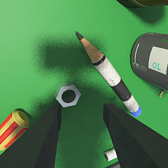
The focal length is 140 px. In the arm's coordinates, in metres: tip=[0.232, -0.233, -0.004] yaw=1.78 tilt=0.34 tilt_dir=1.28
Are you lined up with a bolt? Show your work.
Bolt: pixel (161, 93)
Going straight down, the gripper lands at: (79, 106)
Offset right in the picture ≈ 0.122 m
Offset up in the picture ≈ -0.008 m, after correcting for the viewing angle (in raw pixels, the point is above the landing spot)
Picture right, in the arm's axes = (cos(yaw), sin(yaw)) = (cos(1.78), sin(1.78)) = (-0.208, 0.978)
Picture up, in the arm's axes = (-sin(yaw), cos(yaw)) = (-0.978, -0.208)
Move = offset right · picture right + offset up · picture up = 0.122 · (-0.208, 0.978) + (-0.008) · (-0.978, -0.208) = (-0.018, 0.121) m
Target = tip + move = (0.232, -0.233) + (-0.018, 0.121) = (0.214, -0.112) m
Distance to move = √((-0.018)² + 0.121²) = 0.122 m
Lined up (within 0.02 m)? 0.122 ≥ 0.02, so no
